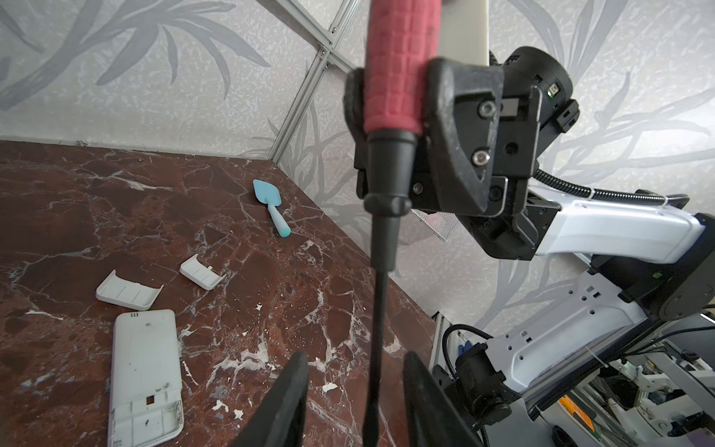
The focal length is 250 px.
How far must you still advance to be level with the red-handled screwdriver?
2.5cm.

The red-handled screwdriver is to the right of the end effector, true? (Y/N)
Y.

